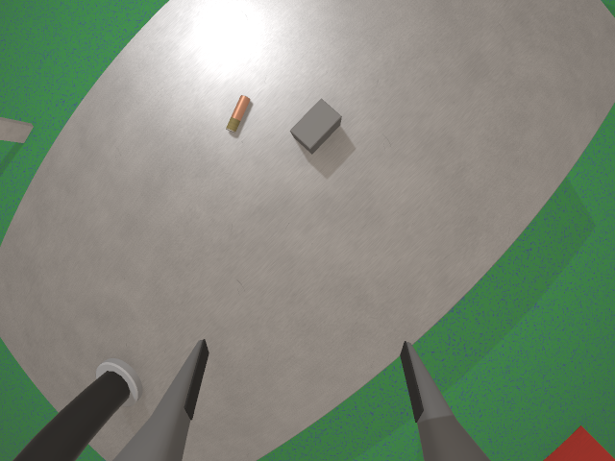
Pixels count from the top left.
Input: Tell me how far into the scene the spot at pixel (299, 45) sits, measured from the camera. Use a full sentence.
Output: Judging by eye, the spot at pixel (299, 45) is 41.3 centimetres from the camera.
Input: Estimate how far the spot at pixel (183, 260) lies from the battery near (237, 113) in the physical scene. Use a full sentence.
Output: The real-world distance between the battery near (237, 113) and the spot at pixel (183, 260) is approximately 21.7 centimetres.
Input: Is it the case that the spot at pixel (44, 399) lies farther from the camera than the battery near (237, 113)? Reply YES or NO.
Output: YES
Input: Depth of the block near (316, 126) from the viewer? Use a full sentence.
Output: From where the picture was taken, the block near (316, 126) is about 37.4 centimetres away.
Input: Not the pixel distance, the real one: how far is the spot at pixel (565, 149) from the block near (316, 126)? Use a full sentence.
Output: Measured point to point, the spot at pixel (565, 149) and the block near (316, 126) are 39.0 centimetres apart.
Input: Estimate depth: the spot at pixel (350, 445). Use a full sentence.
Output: Looking through the camera, the spot at pixel (350, 445) is about 140.5 centimetres away.
